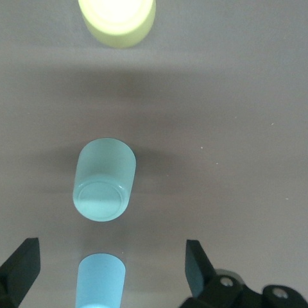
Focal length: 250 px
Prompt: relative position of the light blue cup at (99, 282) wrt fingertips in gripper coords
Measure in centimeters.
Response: left by 3.3 cm, down by 13.9 cm, forward by 16.7 cm

